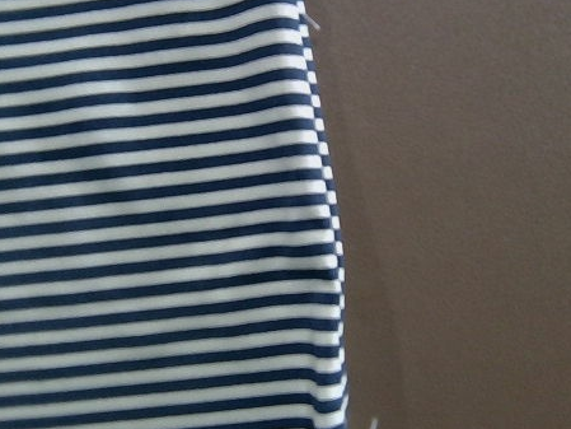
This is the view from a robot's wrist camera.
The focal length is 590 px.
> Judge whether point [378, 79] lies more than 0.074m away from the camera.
Yep.
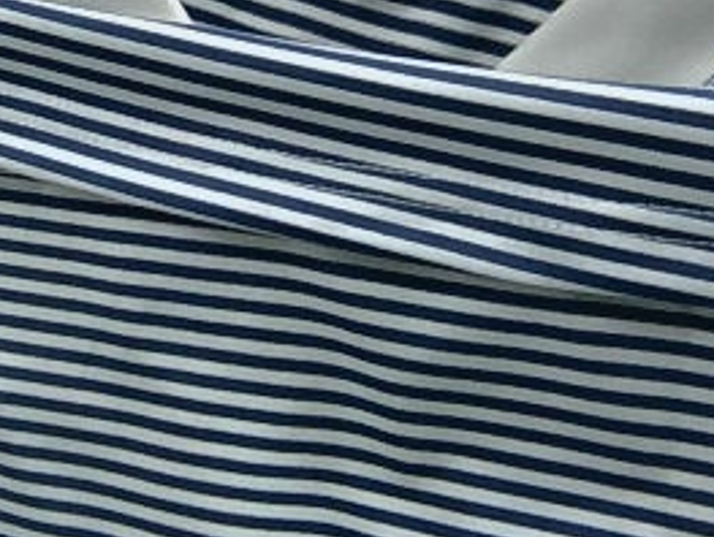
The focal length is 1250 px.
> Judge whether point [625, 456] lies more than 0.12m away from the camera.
Yep.
